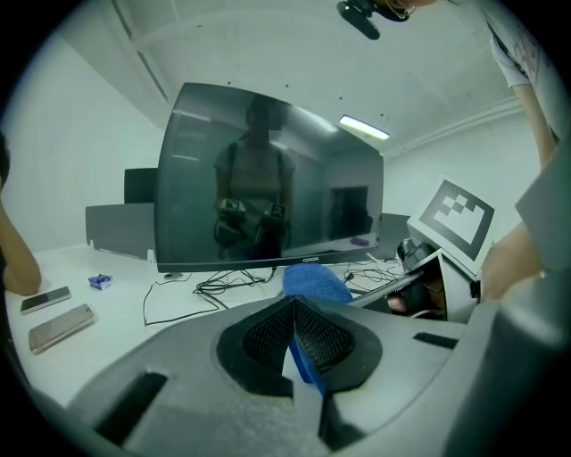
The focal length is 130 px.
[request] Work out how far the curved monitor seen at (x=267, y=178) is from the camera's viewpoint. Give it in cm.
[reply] 24.2
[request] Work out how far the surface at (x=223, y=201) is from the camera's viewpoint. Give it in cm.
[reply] 21.2
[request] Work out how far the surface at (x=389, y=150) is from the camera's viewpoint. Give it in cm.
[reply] 275.2
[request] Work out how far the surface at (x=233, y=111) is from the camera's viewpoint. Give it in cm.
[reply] 19.1
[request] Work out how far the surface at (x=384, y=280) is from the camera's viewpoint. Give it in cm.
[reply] 39.8
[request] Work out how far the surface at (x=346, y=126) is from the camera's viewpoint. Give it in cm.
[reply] 257.5
